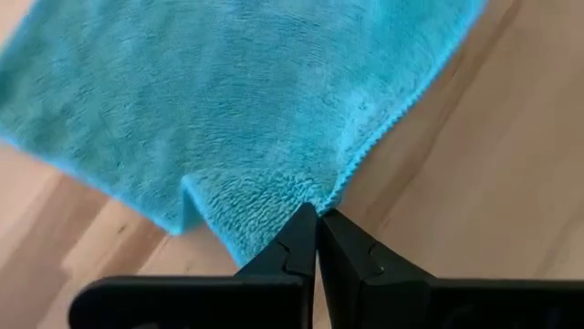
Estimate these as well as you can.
Tell me if the spot at <484, 216> is nearer to the camera than 320 millimetres. Return JSON.
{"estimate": true}
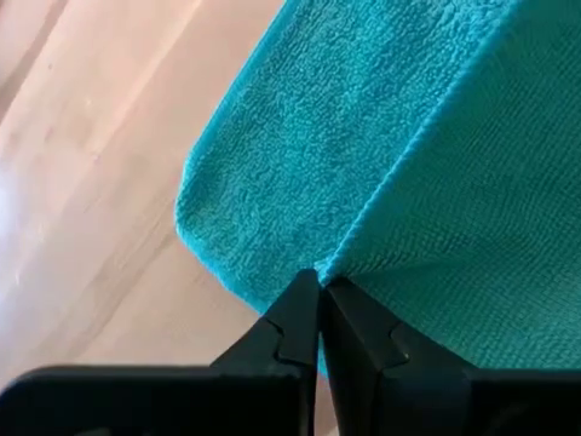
Tell me if the spot at <245, 361> is nearer to the camera than 40 millimetres. Return JSON.
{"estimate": false}
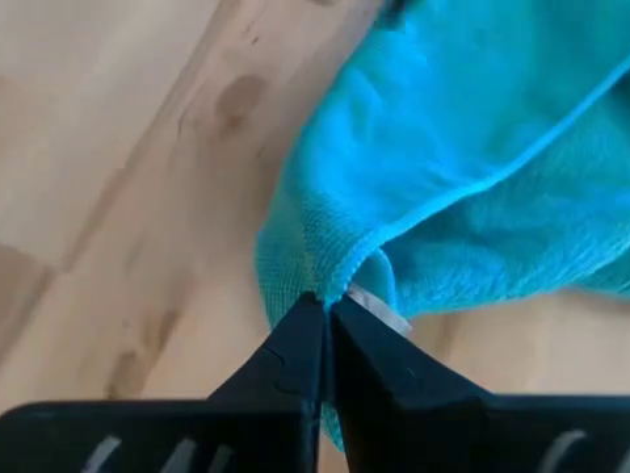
Tell me if the spot at <536, 352> is nearer to the camera than 77 millimetres. Return JSON.
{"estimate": false}
